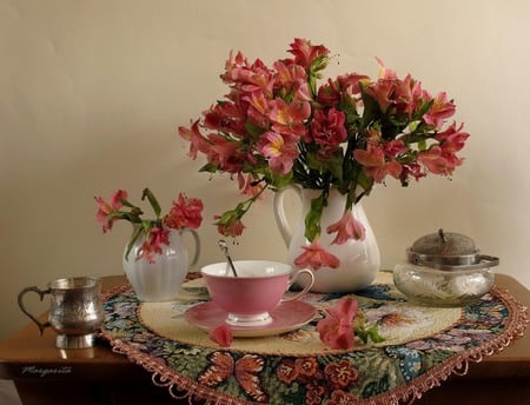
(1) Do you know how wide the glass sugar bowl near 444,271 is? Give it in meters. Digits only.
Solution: 0.12
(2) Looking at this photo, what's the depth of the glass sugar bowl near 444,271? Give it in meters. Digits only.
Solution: 1.22
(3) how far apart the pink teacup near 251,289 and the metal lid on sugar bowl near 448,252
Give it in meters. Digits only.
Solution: 0.24
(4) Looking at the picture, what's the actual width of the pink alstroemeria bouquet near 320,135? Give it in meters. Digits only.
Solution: 0.33
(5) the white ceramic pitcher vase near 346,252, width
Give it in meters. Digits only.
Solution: 0.12
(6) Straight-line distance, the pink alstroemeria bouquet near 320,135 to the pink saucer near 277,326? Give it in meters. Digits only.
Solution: 0.23
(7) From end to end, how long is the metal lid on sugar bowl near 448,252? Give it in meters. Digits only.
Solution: 0.10
